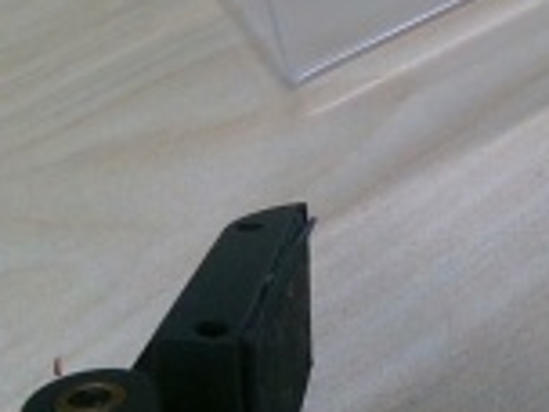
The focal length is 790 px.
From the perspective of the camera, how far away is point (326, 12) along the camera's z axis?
150 mm

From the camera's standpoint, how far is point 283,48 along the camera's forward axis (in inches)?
5.99

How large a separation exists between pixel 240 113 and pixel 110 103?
0.088ft

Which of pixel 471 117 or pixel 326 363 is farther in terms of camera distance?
pixel 471 117

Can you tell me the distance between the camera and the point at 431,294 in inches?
5.18

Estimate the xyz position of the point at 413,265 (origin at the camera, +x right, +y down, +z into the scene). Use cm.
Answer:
(2.4, 1.0, 13.5)

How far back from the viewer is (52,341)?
0.464 feet

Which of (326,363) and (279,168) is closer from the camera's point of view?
(326,363)

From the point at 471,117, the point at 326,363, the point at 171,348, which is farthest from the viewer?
the point at 471,117

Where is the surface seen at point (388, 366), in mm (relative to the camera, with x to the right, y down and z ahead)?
(19, 26, 126)

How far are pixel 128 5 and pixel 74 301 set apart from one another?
7.1cm

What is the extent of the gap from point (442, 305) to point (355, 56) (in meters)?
0.058

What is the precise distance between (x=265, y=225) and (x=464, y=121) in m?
0.066

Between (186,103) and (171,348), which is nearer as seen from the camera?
(171,348)

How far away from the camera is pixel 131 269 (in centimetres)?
14.6

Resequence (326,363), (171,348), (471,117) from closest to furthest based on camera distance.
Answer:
(171,348) → (326,363) → (471,117)

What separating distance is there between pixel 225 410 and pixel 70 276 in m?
0.080

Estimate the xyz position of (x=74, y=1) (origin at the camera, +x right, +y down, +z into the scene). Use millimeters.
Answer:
(-42, -44, 185)

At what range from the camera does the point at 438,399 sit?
0.398ft

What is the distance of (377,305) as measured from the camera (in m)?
0.132

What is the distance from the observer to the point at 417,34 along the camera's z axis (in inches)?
6.41

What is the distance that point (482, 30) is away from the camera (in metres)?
0.160
